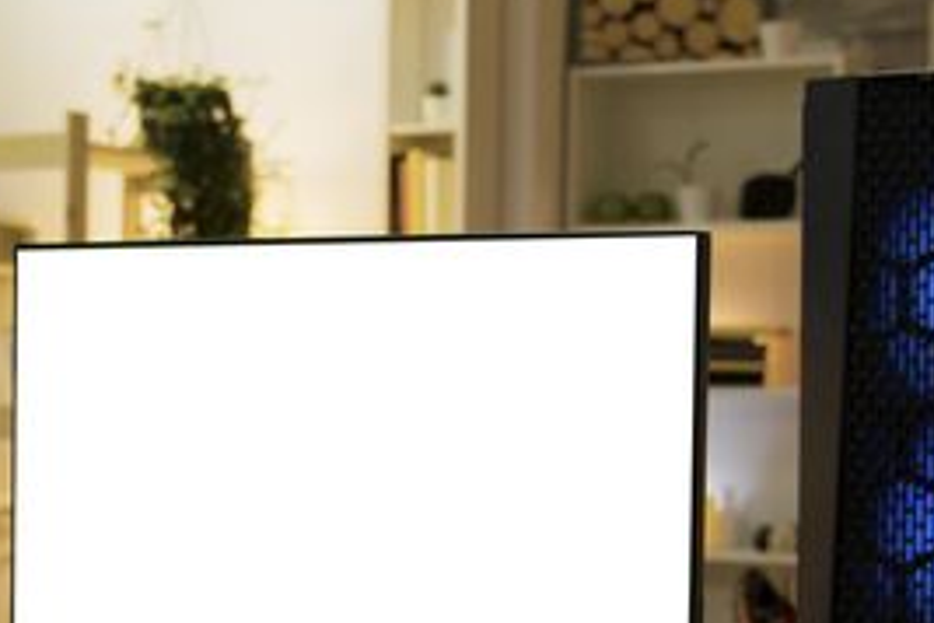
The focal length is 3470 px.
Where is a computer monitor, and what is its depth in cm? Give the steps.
Pixel: (369, 491)
Edge pixels: (19, 470), (697, 519)
Apparent span = √((697 - 19)² + (519 - 470)²) = 680 px
Real span ≈ 47.5 cm
Distance = focal length · real span / apparent span = 3470 · 47.5 / 680 = 242.4 cm
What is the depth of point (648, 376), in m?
2.317
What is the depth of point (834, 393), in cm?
195.7
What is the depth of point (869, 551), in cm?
195.4
